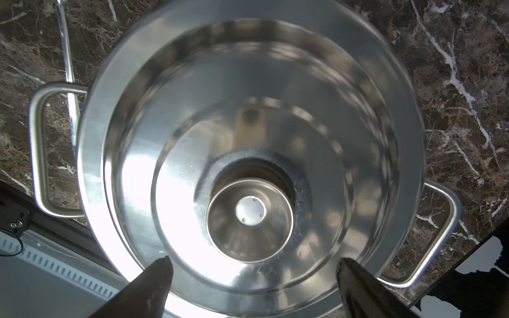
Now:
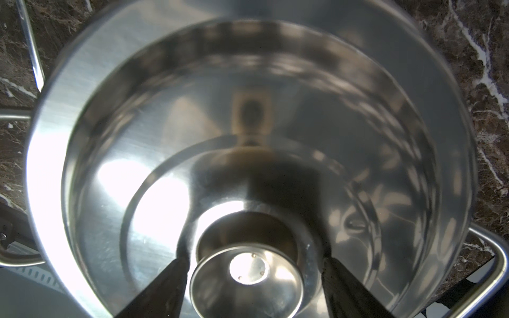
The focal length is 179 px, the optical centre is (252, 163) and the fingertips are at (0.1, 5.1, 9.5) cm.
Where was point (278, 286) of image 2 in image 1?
[273, 220]
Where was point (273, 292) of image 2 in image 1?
[269, 226]
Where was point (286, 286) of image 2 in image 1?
[280, 218]
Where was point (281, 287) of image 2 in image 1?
[275, 220]
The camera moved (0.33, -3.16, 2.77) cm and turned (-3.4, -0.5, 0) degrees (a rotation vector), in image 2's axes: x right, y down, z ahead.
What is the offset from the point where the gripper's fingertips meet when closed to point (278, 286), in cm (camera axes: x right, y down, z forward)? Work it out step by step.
Match in image 1: (273, 220)
Lens distortion: small
Corrected for the turn = (273, 220) rotated by (3.4, 0.5, 0) degrees = (274, 209)
Disparity in y = 209 - 286 = -77 px
Pixels from centre = 209 - 163 = 46 px
Depth = (focal length * move down - pixels from centre * move ahead) / disparity = (179 * (-3.16) - 46 * 2.77) / (-77) = (-565.64 - 127.42) / (-77) = -693.06 / (-77) = 9.0 cm
Right of the camera: about 1.3 cm
Down from the camera: about 5.8 cm
From the fingertips = (right, down, depth) - fingertips = (1.3, 5.8, 9.0) - (0.1, 5.1, 9.5) = (1.2, 0.7, -0.5) cm
If I closed now, would that point be between the fingertips? yes
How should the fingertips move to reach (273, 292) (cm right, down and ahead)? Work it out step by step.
Match in image 1: (269, 226)
Lens distortion: small
Corrected for the turn = (269, 226) rotated by (3.4, 0.5, 0) degrees = (270, 214)
Disparity in y = 214 - 292 = -78 px
Pixels from centre = 214 - 163 = 51 px
Depth = (focal length * move down - pixels from centre * move ahead) / disparity = (179 * (-3.16) - 51 * 2.77) / (-78) = (-565.64 - 141.27) / (-78) = -706.91 / (-78) = 9.1 cm
Right of the camera: about 1.1 cm
Down from the camera: about 6.1 cm
From the fingertips = (right, down, depth) - fingertips = (1.1, 6.1, 9.1) - (0.1, 5.1, 9.5) = (1.0, 1.0, -0.4) cm
If I closed now, would that point be between the fingertips? yes
